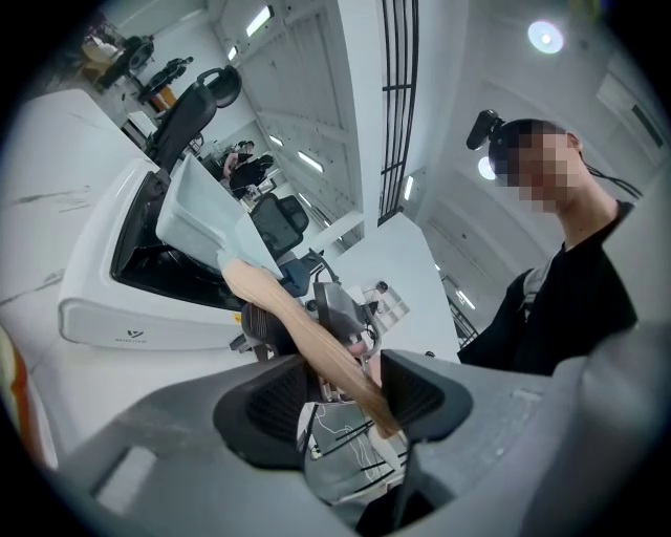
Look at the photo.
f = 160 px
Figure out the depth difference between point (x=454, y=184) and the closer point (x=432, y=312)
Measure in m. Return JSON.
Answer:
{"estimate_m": 0.67}
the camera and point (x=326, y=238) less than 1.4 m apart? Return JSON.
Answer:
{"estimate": false}
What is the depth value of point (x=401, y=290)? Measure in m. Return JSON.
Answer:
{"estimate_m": 3.25}
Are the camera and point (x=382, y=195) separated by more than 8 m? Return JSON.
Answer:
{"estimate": false}
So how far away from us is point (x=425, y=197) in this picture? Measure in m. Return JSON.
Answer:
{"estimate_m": 4.34}
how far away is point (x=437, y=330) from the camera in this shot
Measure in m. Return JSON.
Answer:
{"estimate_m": 2.79}
